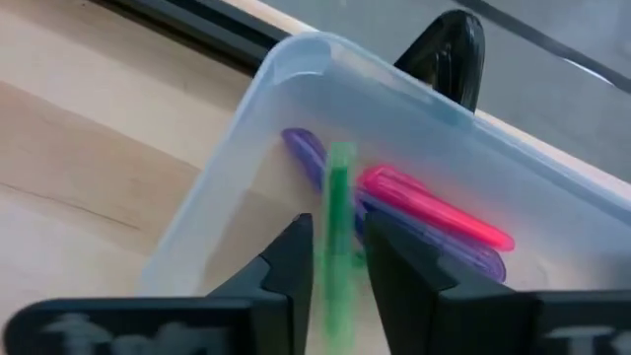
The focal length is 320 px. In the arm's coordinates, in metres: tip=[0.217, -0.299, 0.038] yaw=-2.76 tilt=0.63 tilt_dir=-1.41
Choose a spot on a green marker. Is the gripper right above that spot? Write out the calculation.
Green marker: at (339, 246)
Where the gripper would land: (325, 235)
Error right in the picture ~ 0.007 m
Error up in the picture ~ -0.005 m
Picture right, in the arm's axes = (cos(yaw), sin(yaw)) = (cos(-2.76), sin(-2.76)) = (-0.928, -0.372)
Picture up, in the arm's axes = (-sin(yaw), cos(yaw)) = (0.372, -0.928)
Move = error right * picture right + error up * picture up = 0.007 * (-0.928, -0.372) + (-0.005) * (0.372, -0.928) = (-0.008, 0.002) m
Target = tip + move = (0.217, -0.299) + (-0.008, 0.002) = (0.209, -0.297) m
Distance to move = sqrt((-0.008)**2 + 0.002**2) = 0.008 m
Lined up (within 0.02 m)? 0.008 < 0.02, so yes
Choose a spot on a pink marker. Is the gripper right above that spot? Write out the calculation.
Pink marker: at (433, 213)
Where the gripper would land: (325, 235)
Error right in the picture ~ 0.052 m
Error up in the picture ~ 0.011 m
Picture right, in the arm's axes = (cos(yaw), sin(yaw)) = (cos(-2.76), sin(-2.76)) = (-0.928, -0.372)
Picture up, in the arm's axes = (-sin(yaw), cos(yaw)) = (0.372, -0.928)
Move = error right * picture right + error up * picture up = 0.052 * (-0.928, -0.372) + 0.011 * (0.372, -0.928) = (-0.044, -0.030) m
Target = tip + move = (0.217, -0.299) + (-0.044, -0.030) = (0.173, -0.329) m
Distance to move = sqrt((-0.044)**2 + (-0.030)**2) = 0.053 m
Lined up (within 0.02 m)? 0.053 >= 0.02, so no
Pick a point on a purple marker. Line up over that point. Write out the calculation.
Purple marker: at (315, 157)
Where the gripper would land: (325, 235)
Error right in the picture ~ -0.004 m
Error up in the picture ~ 0.036 m
Picture right, in the arm's axes = (cos(yaw), sin(yaw)) = (cos(-2.76), sin(-2.76)) = (-0.928, -0.372)
Picture up, in the arm's axes = (-sin(yaw), cos(yaw)) = (0.372, -0.928)
Move = error right * picture right + error up * picture up = -0.004 * (-0.928, -0.372) + 0.036 * (0.372, -0.928) = (0.017, -0.032) m
Target = tip + move = (0.217, -0.299) + (0.017, -0.032) = (0.234, -0.331) m
Distance to move = sqrt(0.017**2 + (-0.032)**2) = 0.036 m
Lined up before moving (within 0.02 m)? 0.036 >= 0.02, so no
